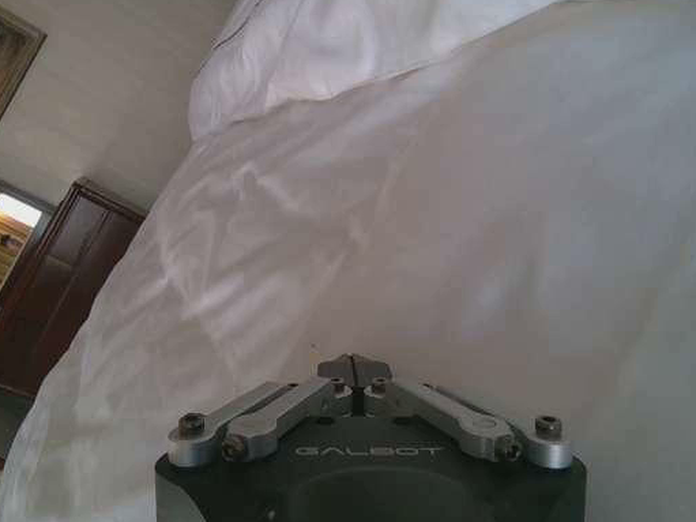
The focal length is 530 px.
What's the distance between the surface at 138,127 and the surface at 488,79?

Roughly 324.5 cm.

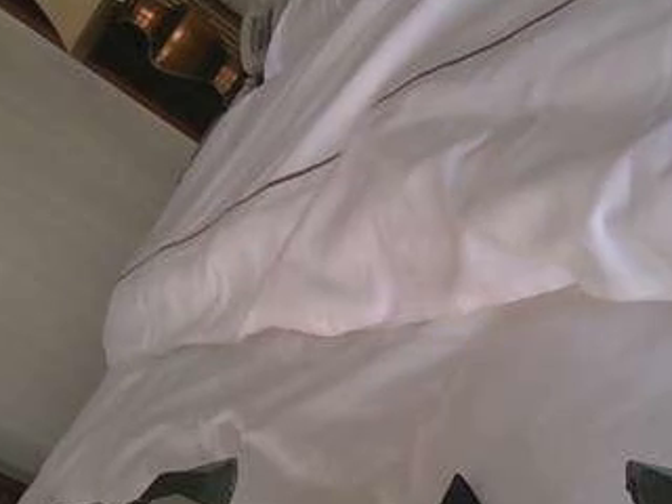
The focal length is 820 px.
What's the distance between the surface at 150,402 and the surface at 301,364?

Roughly 39.5 cm.

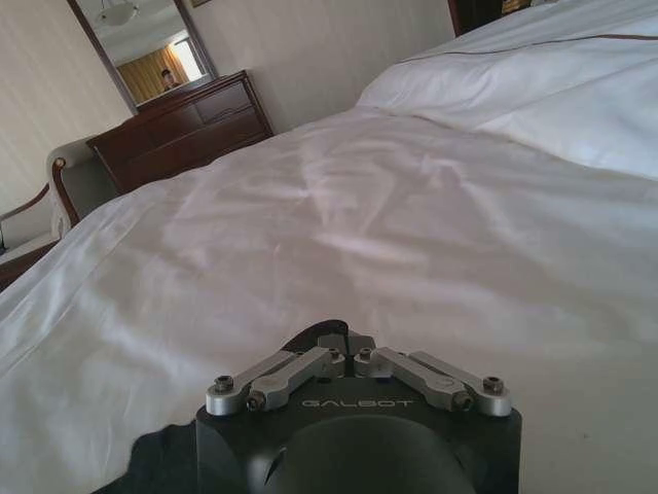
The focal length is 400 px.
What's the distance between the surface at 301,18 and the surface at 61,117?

Roughly 193.5 cm.

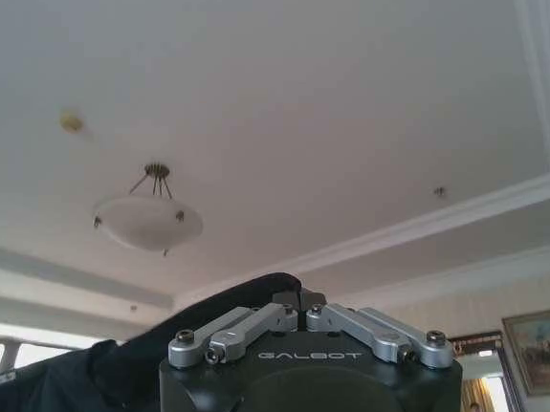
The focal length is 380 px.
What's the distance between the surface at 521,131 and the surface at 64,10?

Roughly 225.2 cm.

